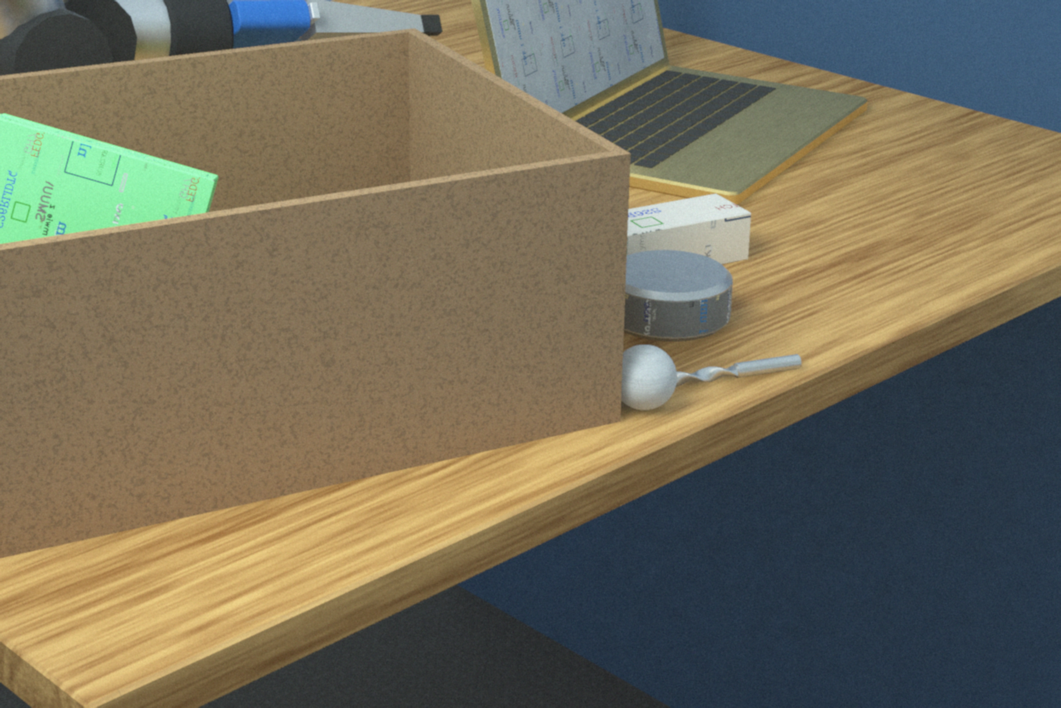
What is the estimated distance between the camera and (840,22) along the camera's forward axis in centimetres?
183.6

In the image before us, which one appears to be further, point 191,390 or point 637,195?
point 637,195

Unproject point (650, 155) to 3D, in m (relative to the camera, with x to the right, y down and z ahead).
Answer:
(0.099, -0.163, 1.581)

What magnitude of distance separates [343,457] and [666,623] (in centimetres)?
124.3

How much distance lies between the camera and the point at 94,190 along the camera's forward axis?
3.333 feet

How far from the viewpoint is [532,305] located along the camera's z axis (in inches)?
43.25

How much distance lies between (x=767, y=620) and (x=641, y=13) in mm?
727

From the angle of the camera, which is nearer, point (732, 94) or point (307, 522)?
point (307, 522)

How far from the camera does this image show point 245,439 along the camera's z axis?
1.044 m

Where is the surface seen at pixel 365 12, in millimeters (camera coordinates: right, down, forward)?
(-129, -269, 1510)

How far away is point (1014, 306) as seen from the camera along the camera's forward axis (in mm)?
1381

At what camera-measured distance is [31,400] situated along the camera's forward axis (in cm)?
97.7

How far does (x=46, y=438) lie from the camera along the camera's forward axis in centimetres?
99.0

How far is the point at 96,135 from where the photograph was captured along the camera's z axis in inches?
49.08

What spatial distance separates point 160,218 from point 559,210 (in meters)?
0.222

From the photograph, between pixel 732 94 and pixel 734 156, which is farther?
pixel 732 94

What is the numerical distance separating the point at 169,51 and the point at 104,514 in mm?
510
